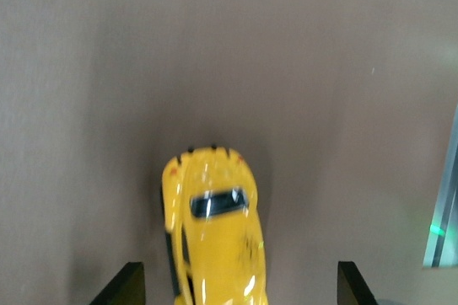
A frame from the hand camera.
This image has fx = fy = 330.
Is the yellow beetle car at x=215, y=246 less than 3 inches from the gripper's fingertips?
Yes
